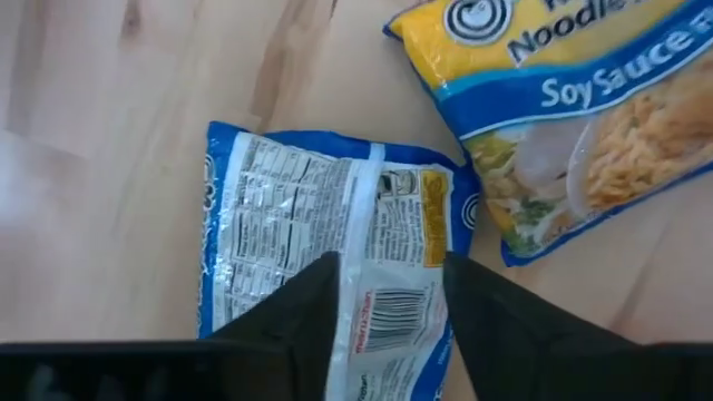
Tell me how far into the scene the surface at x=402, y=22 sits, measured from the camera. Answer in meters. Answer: About 0.139 m.
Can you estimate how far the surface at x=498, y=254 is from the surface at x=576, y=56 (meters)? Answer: roughly 0.089 m
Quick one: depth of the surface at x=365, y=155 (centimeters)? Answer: Its depth is about 14.3 cm.
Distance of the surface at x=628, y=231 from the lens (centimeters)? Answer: It's 16.9 cm away.
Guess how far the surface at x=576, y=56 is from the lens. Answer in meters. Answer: The surface at x=576, y=56 sits about 0.127 m away.
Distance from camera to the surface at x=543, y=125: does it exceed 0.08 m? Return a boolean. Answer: True
